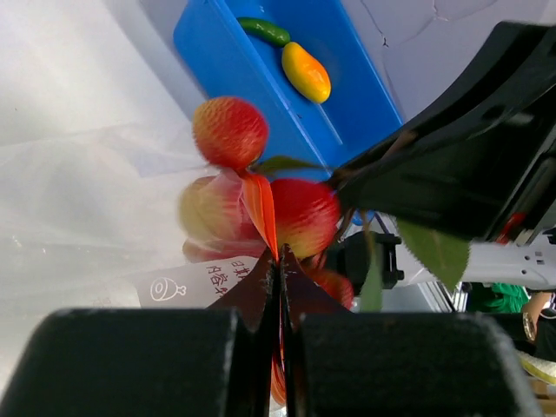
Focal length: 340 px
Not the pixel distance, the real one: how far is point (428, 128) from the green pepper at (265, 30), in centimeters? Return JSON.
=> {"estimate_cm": 50.8}
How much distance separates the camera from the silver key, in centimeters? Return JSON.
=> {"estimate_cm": null}
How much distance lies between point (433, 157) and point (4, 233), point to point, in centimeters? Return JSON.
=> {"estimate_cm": 33.9}
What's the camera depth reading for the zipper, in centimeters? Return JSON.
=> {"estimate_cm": null}
